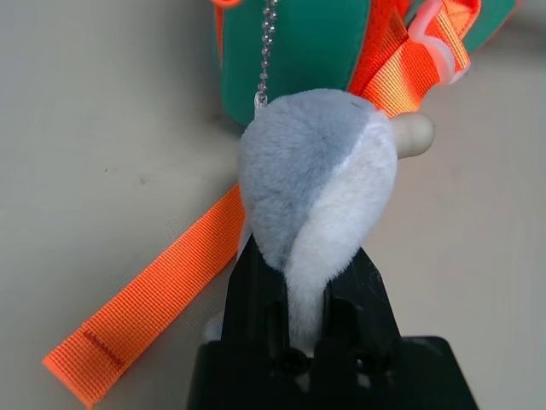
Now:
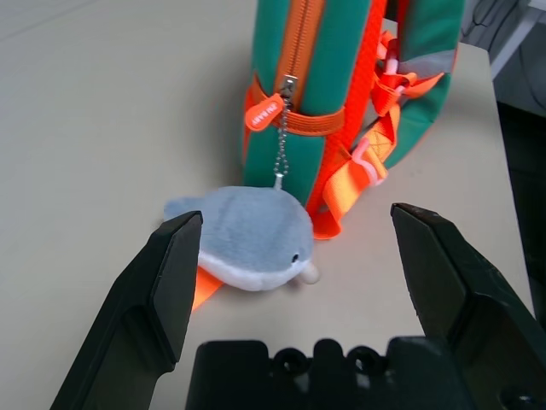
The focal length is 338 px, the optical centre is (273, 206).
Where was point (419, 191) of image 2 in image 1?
[480, 99]
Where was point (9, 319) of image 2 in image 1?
out of view
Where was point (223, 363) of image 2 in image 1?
on the gripper
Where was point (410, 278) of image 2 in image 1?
on the gripper
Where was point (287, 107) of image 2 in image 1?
out of view
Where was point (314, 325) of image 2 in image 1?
hidden
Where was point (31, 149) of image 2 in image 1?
out of view
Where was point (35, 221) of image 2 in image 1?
out of view
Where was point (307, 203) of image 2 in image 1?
hidden
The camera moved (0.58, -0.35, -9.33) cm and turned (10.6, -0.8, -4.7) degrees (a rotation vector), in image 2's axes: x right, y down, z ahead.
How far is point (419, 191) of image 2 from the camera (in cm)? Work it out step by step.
Match in image 1: (480, 99)
Lens distortion: small
Without the rotation = (480, 99) rotated by (-10.6, 0.8, 4.7) degrees = (484, 181)
Disparity in x = 484 - 419 = 65 px
Pixels from centre = 484 - 273 = 211 px
Depth = (focal length * move right - pixels from centre * move ahead) / disparity = (338 * 0.58 - 211 * (-9.33)) / 65 = (196.04 - (-1968.63)) / 65 = 2164.67 / 65 = 33.3 cm
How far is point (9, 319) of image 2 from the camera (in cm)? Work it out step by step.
Match in image 1: out of view, so can't triangulate
Depth ~ 18.9 cm
